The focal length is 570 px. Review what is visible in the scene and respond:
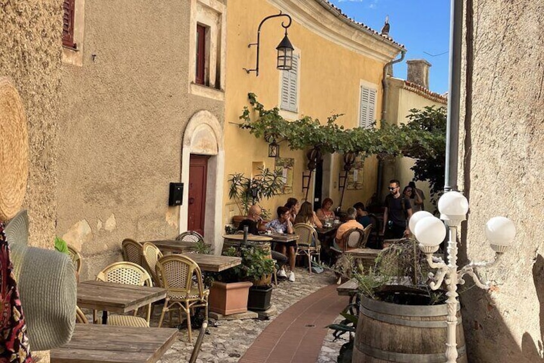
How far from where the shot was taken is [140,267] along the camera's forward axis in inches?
210

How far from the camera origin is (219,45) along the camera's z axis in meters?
9.85

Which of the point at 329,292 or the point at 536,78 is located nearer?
the point at 536,78

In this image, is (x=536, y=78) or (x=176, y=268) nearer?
(x=536, y=78)

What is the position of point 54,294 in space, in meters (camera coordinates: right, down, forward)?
(-0.51, 0.26, 1.34)

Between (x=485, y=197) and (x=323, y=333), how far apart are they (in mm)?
3338

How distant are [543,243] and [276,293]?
5762 mm

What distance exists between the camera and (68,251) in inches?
230

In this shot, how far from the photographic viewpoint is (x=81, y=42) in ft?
22.0

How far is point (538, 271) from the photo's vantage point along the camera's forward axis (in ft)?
11.4

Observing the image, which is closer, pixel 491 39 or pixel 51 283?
pixel 51 283

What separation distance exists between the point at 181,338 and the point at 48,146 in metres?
4.65

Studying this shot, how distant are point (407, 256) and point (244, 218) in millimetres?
6211

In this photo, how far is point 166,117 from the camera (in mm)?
8508

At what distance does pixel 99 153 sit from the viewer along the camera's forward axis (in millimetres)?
7137

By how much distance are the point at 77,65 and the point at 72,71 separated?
0.39 feet

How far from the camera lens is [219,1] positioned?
977 cm

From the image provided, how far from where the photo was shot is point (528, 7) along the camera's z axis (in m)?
3.67

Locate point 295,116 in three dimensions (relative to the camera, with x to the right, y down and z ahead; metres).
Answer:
(0.52, -1.44, 12.69)

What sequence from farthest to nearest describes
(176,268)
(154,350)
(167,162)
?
(167,162) > (176,268) > (154,350)

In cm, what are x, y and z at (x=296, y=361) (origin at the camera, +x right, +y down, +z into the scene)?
(24, 178, 568)

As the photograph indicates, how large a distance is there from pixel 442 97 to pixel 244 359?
663 inches

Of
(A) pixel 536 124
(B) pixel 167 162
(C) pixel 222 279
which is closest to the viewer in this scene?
(A) pixel 536 124
